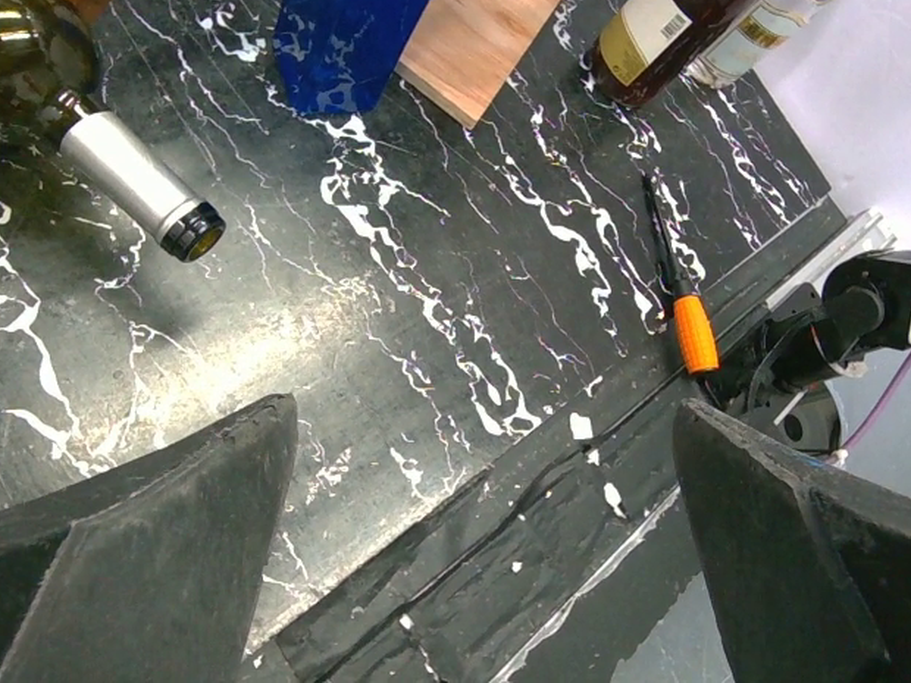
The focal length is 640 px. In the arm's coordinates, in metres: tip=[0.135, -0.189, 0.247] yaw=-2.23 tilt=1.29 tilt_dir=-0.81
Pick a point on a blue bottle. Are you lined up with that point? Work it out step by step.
Blue bottle: pixel (346, 25)
Spot straight below the gripper: (284, 508)
Gap right in the image ≈ -0.015 m (measured in the arm's xy plane; from this camera angle, the point appears right of the landing spot)
Gap up in the image ≈ 0.254 m
Image right, in the arm's axes = (cos(yaw), sin(yaw)) = (cos(-2.23), sin(-2.23)) = (-0.612, -0.790)
Image up, in the arm's axes = (-sin(yaw), cos(yaw)) = (0.790, -0.612)
Move = gap right · image right + gap up · image up = -0.015 · (-0.612, -0.790) + 0.254 · (0.790, -0.612) = (0.210, -0.144) m
Target = tip + move = (0.135, -0.189) + (0.210, -0.144) = (0.345, -0.333) m
Distance to move = √(0.210² + (-0.144)²) = 0.255 m
Lined up (within 0.02 m)? 0.255 ≥ 0.02, so no
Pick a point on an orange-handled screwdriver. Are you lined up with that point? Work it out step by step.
Orange-handled screwdriver: pixel (700, 356)
Spot straight below the gripper: (284, 508)
Gap right in the image ≈ 0.300 m
Gap up in the image ≈ 0.132 m
Image right, in the arm's axes = (cos(yaw), sin(yaw)) = (cos(-2.23), sin(-2.23)) = (-0.612, -0.790)
Image up, in the arm's axes = (-sin(yaw), cos(yaw)) = (0.790, -0.612)
Move = gap right · image right + gap up · image up = 0.300 · (-0.612, -0.790) + 0.132 · (0.790, -0.612) = (-0.079, -0.318) m
Target = tip + move = (0.135, -0.189) + (-0.079, -0.318) = (0.056, -0.507) m
Distance to move = √((-0.079)² + (-0.318)²) = 0.328 m
Lined up (within 0.02 m)? 0.328 ≥ 0.02, so no
